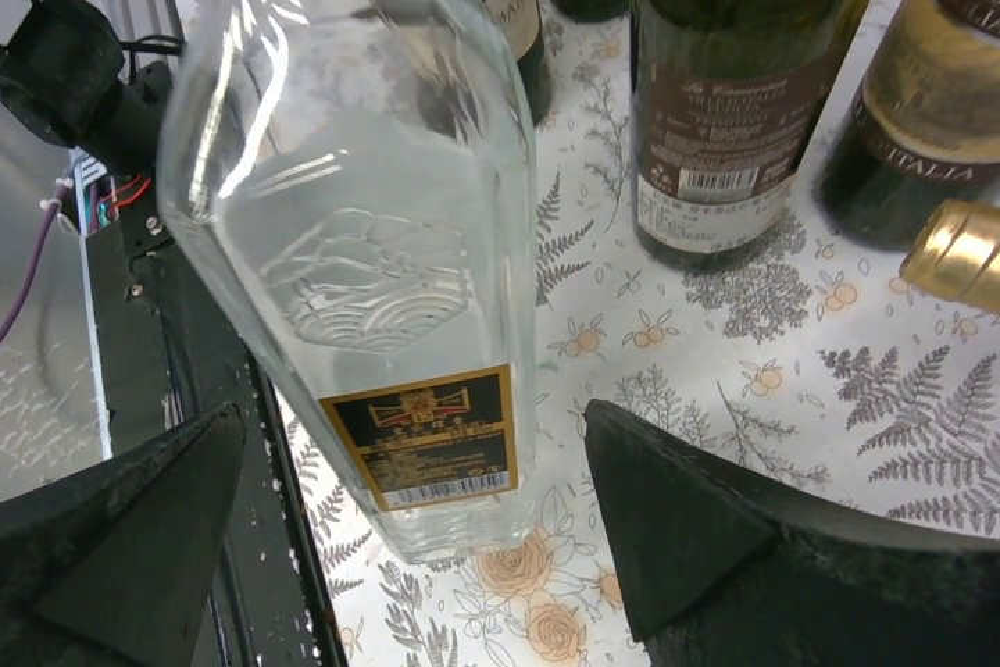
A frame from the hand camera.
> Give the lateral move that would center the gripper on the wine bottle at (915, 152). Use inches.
8.0 in to the right, approximately.
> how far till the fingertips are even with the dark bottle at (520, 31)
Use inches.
Around 10.2 in to go.
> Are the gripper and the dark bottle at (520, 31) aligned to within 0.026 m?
No.
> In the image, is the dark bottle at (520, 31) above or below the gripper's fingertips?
In the image, the dark bottle at (520, 31) is above the gripper's fingertips.
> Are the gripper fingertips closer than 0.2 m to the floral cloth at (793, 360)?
No.
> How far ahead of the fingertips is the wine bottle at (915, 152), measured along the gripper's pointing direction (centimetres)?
Around 13.2 cm forward.
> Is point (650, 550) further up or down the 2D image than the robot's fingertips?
In the 2D image, point (650, 550) appears further down.
